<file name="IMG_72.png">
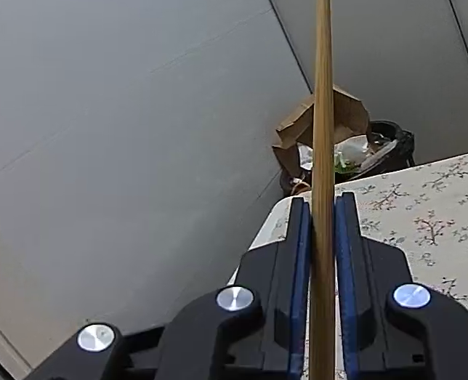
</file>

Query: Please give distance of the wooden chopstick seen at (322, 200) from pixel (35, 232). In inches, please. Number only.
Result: 19.5
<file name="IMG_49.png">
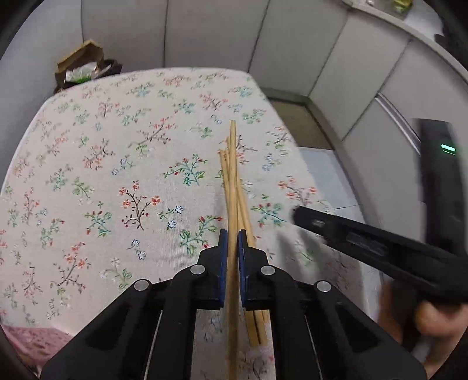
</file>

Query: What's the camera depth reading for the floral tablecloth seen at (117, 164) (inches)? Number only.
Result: 7.9
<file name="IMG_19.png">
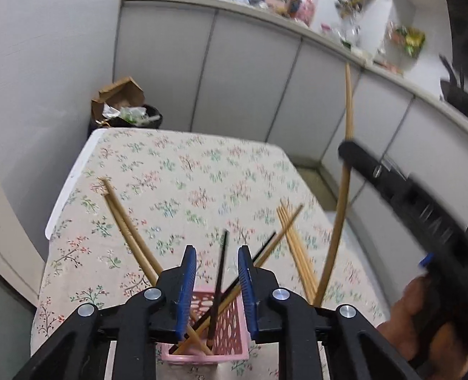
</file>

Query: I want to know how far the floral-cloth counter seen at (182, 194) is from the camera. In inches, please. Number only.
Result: 17.4
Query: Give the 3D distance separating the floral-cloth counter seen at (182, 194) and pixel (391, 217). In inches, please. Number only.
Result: 34.3
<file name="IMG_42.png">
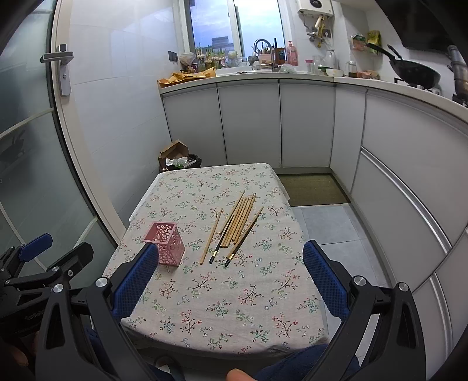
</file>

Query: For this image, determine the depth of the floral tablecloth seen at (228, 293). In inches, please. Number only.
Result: 14.8
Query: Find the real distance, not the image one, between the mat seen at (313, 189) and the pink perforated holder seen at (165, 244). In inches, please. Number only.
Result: 43.6
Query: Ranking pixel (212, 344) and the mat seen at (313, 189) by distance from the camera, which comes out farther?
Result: mat seen at (313, 189)
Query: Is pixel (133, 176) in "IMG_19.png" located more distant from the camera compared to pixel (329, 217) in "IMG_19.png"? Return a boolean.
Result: False
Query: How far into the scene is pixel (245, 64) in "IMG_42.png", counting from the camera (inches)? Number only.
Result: 55.4
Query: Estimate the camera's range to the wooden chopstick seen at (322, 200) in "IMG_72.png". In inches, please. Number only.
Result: 4.7
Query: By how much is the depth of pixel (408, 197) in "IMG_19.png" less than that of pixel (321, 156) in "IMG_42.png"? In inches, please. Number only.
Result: 45.3
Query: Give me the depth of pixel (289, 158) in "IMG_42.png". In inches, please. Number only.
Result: 50.4
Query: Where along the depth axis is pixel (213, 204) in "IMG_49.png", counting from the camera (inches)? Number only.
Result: 8.0
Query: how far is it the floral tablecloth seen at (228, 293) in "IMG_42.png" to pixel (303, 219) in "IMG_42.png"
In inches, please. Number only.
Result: 29.6
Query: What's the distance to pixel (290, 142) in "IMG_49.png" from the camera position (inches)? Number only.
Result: 11.0
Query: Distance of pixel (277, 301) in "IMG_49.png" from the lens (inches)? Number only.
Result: 2.3
